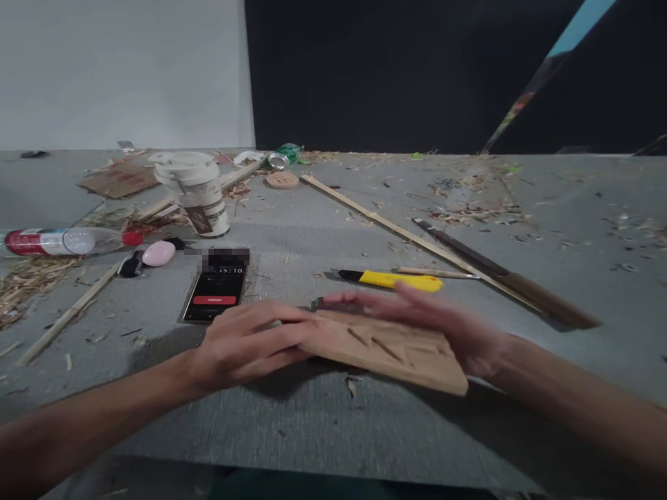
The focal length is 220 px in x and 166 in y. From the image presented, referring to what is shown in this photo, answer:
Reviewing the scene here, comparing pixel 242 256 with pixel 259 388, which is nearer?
pixel 259 388

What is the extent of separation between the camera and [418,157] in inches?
30.94

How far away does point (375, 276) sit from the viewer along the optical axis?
0.365 meters

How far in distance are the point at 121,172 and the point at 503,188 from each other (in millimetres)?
1036

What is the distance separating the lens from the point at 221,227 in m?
0.373

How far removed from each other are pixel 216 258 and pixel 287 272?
0.441ft

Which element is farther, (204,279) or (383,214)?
(383,214)

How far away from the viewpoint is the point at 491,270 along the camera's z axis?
1.419 ft

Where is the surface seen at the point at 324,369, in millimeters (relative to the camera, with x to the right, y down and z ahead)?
(-12, 189, 266)

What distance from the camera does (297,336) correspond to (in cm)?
16.8

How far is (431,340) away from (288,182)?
52.7cm

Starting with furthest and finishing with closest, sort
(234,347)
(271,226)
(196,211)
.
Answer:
(271,226) > (196,211) > (234,347)

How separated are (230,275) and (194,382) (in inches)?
7.46

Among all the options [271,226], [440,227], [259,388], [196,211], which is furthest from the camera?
[440,227]

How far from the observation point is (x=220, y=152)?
2.177 feet

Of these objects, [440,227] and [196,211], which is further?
[440,227]

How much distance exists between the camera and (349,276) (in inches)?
14.74

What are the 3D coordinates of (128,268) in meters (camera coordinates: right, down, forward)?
(-0.335, 0.041, 0.296)

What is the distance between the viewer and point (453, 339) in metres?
0.226

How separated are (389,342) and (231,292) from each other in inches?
8.74

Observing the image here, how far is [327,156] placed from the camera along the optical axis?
2.387 feet

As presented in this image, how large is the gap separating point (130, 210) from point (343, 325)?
1.795 feet

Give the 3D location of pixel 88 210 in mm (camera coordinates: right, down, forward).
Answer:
(-549, -119, 384)
